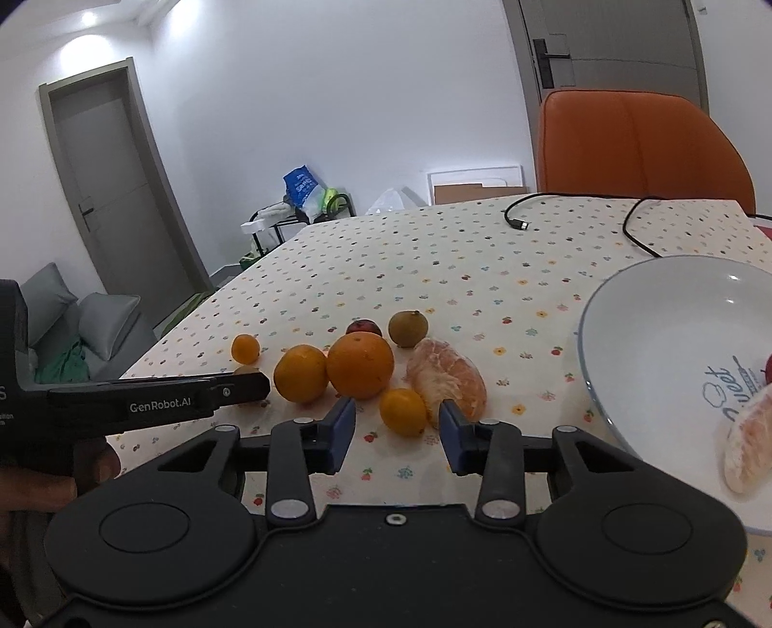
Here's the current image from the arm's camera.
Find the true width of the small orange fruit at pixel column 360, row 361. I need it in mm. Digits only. 40
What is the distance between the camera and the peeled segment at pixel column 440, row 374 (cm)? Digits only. 20.0
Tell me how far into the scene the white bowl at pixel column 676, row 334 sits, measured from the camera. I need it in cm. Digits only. 18.1
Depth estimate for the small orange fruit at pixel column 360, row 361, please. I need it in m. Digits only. 0.208
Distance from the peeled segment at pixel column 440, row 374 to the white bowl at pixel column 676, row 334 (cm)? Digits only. 15.8
